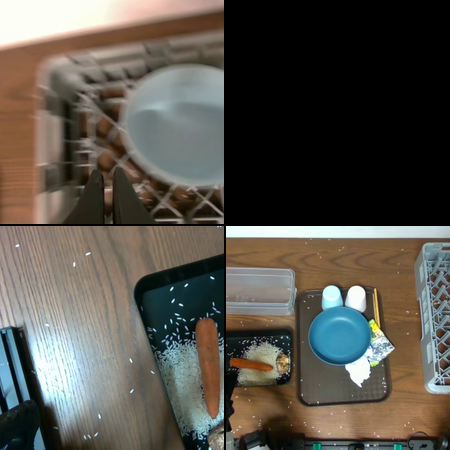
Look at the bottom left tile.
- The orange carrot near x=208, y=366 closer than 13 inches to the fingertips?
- Yes.
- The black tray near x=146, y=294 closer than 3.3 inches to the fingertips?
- No.
